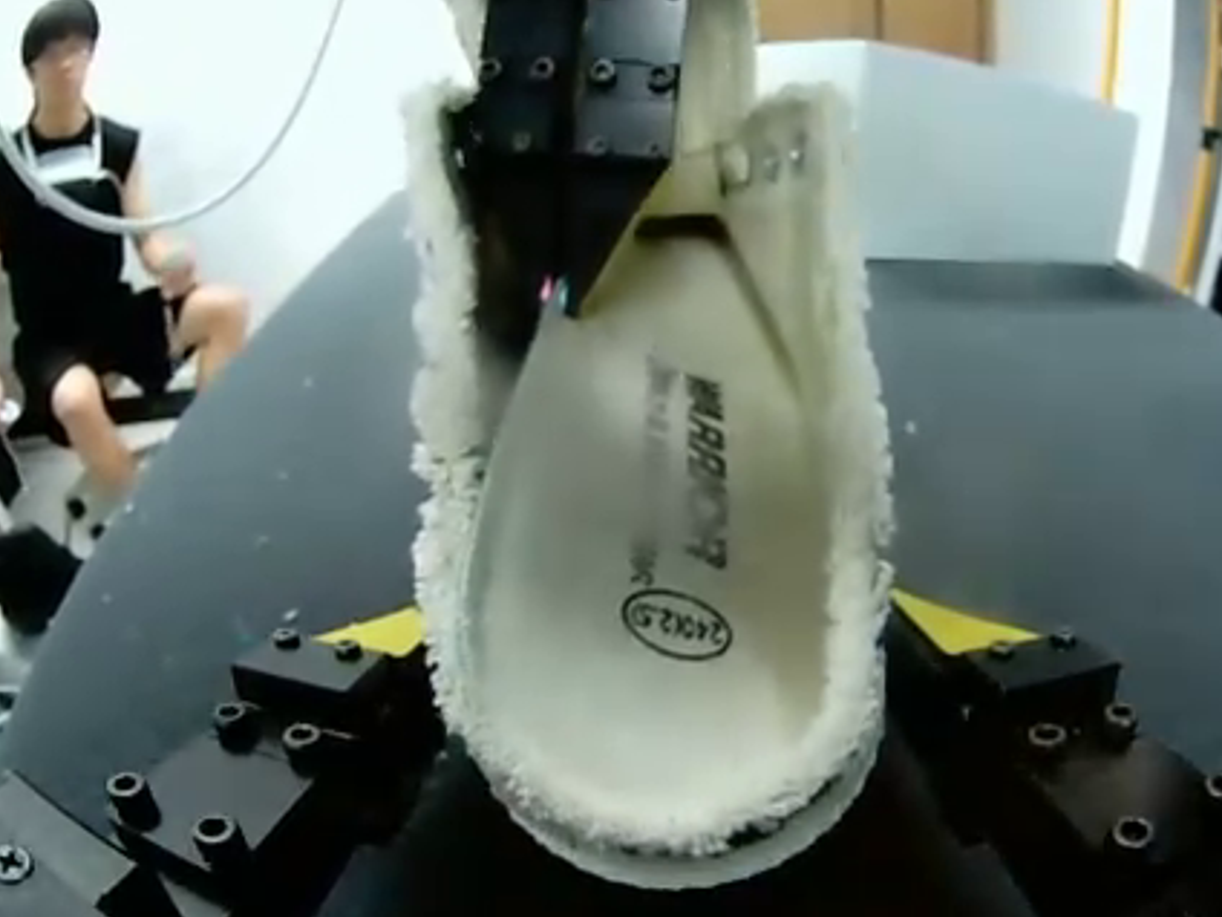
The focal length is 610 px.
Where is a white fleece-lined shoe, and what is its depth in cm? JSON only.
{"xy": [658, 578], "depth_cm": 10.1}
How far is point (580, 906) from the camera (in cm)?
7.5
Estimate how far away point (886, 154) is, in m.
0.353
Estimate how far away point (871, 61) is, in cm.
32.1
